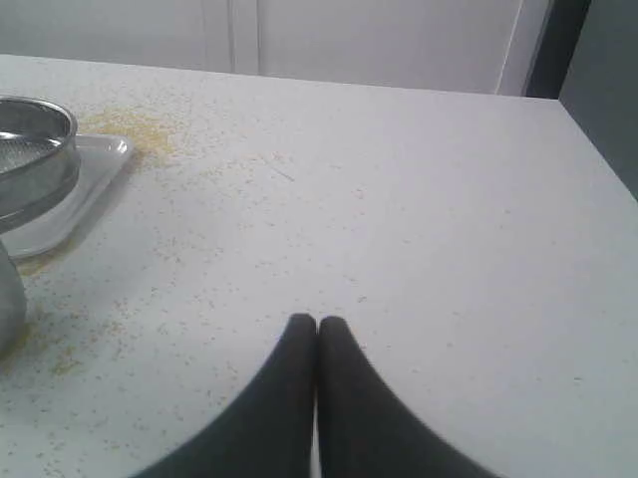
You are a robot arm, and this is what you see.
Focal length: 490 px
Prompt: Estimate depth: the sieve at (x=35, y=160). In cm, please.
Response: The camera is 38.9cm from the sieve at (x=35, y=160).

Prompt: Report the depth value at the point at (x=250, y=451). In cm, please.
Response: The point at (x=250, y=451) sits about 6.2cm away.

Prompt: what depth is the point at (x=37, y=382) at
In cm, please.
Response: I'd estimate 29.6cm.

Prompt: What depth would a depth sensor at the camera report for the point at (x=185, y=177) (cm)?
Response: I'd say 48.8cm.

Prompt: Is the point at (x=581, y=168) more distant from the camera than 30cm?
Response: Yes

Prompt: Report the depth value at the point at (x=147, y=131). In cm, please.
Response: 56.5cm from the camera.

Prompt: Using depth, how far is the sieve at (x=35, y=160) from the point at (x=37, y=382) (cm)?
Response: I'd say 17.9cm.

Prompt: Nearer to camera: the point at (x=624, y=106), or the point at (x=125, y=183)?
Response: The nearer one is the point at (x=125, y=183).

